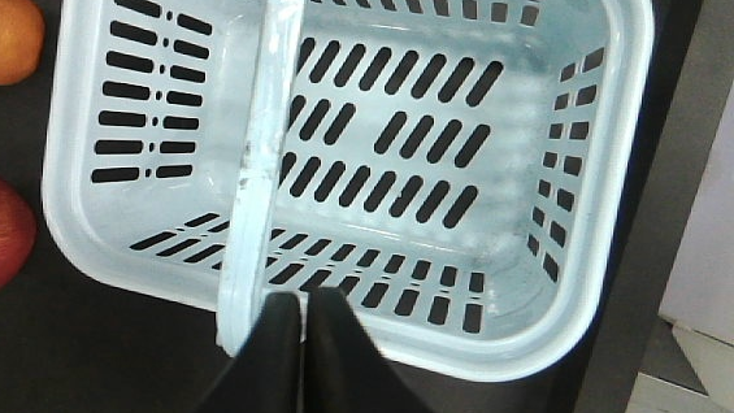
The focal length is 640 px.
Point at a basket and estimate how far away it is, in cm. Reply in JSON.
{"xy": [389, 113], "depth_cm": 42.7}
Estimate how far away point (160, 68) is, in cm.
39.5
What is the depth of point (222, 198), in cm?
45.5
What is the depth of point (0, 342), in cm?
52.6
